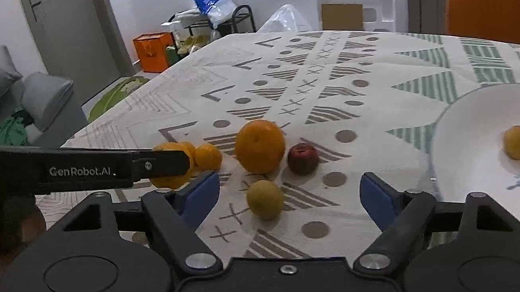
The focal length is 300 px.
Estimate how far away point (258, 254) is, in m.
0.17
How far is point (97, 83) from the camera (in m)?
2.37
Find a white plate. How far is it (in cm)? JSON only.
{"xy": [468, 160], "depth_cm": 18.9}
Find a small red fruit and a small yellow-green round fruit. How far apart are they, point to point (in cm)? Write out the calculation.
Small red fruit: at (303, 158), depth ≈ 22.4 cm
Small yellow-green round fruit: at (265, 198), depth ≈ 19.4 cm
Gap in the image plane ≈ 3.5 cm
Depth gap = 22.4 − 19.4 = 3.0 cm
Straight-line distance = √(gap in the image plane² + depth gap²) = √(3.5² + 3.0²) = 4.6 cm
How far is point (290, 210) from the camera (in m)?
0.20
